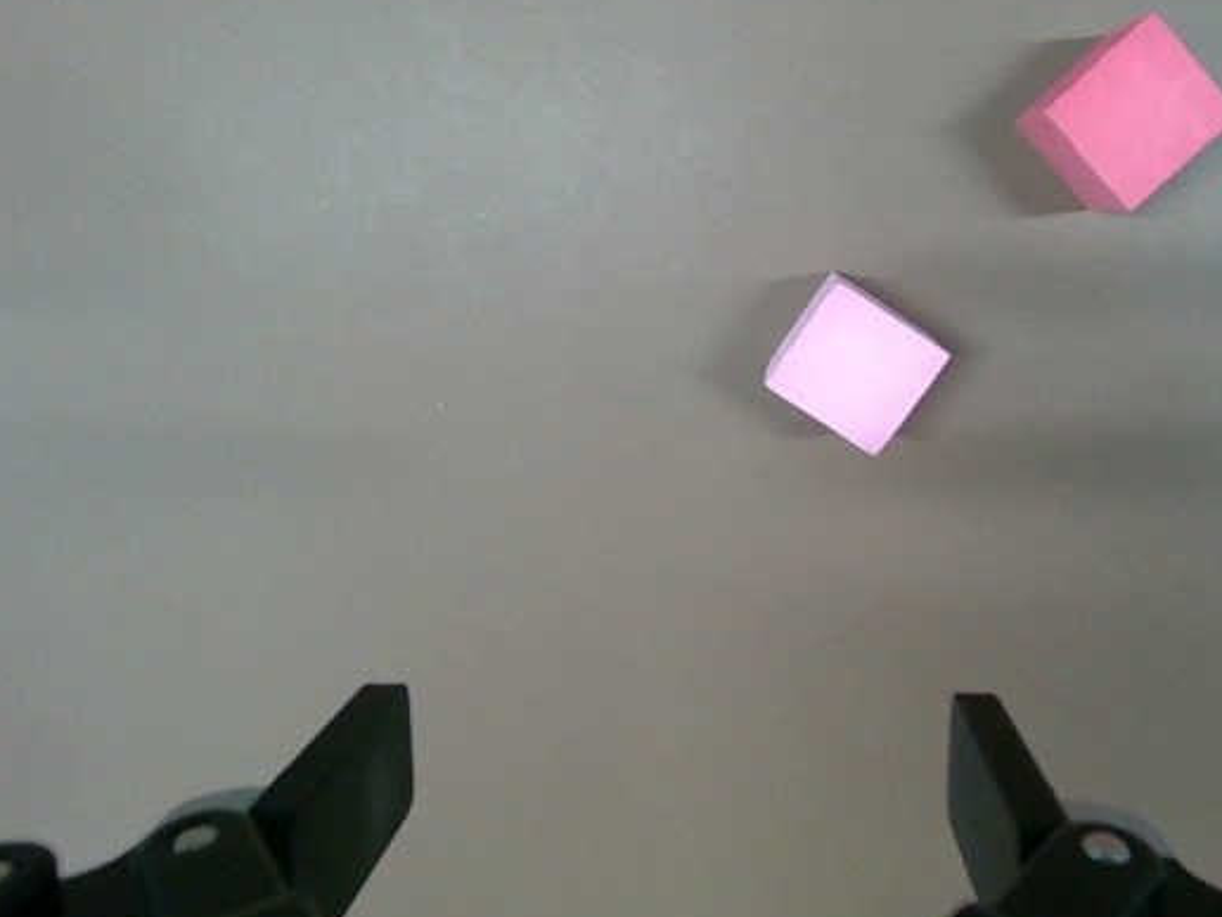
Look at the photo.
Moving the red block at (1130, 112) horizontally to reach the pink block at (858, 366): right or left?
Left.

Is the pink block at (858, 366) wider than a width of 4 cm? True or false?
True.

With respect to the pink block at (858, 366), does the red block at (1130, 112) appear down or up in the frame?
Up.

